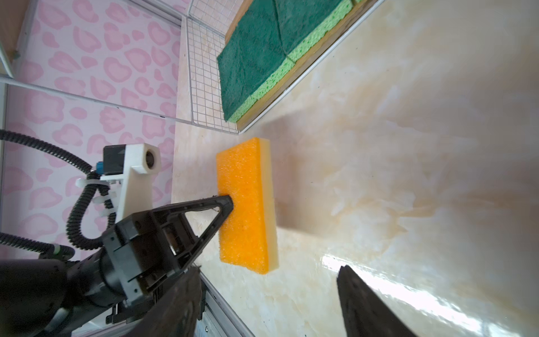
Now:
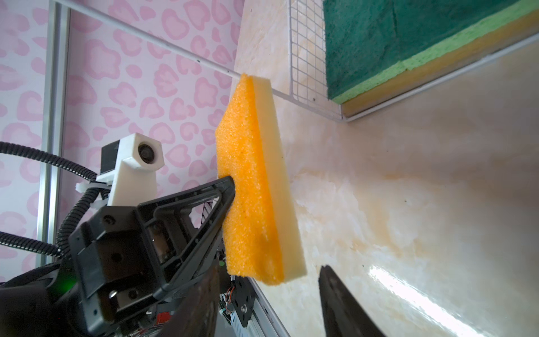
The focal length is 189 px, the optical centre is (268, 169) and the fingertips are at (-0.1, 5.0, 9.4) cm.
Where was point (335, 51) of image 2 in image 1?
[224, 90]
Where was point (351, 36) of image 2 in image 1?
[230, 81]
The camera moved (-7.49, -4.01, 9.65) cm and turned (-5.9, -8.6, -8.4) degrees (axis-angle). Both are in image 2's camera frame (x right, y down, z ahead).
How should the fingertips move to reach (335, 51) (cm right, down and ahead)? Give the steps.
In image 1: (224, 90)
Lens distortion: small
Corrected for the turn = (224, 90) rotated by (5.9, 8.6, 8.4) degrees = (265, 64)
Disparity in x = 265 - 335 = -70 px
Pixels from centre = 265 - 268 = -3 px
Depth = (focal length · move right - pixels from centre · move ahead) / disparity = (189 · (-7.49) - (-3) · 9.65) / (-70) = (-1415.61 - (-28.95)) / (-70) = -1386.66 / (-70) = 19.8 cm
Right of the camera ≈ 7.1 cm
Down from the camera ≈ -11.5 cm
Offset = (right, down, depth) - fingertips = (7.1, -11.5, 19.8) - (-0.1, 5.0, 9.4) = (7.2, -16.5, 10.4) cm
Is that point where the fingertips would close? no
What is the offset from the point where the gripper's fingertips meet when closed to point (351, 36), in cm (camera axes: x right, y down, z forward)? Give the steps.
In image 1: (230, 81)
Lens distortion: small
Corrected for the turn = (230, 81) rotated by (5.9, 8.6, 8.4) degrees = (273, 55)
Disparity in x = 273 - 351 = -78 px
Pixels from centre = 273 - 268 = 5 px
Depth = (focal length · move right - pixels from centre · move ahead) / disparity = (189 · (-7.49) - 5 · 9.65) / (-78) = (-1415.61 - 48.25) / (-78) = -1463.86 / (-78) = 18.8 cm
Right of the camera ≈ 8.3 cm
Down from the camera ≈ -12.4 cm
Offset = (right, down, depth) - fingertips = (8.3, -12.4, 18.8) - (-0.1, 5.0, 9.4) = (8.4, -17.4, 9.4) cm
Is that point where the fingertips would close? no
